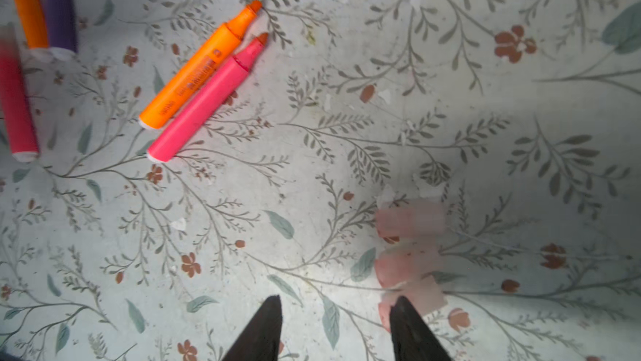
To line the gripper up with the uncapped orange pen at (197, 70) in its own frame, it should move 97 mm left and 69 mm up.
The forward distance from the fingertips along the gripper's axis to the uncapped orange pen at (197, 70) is 125 mm.
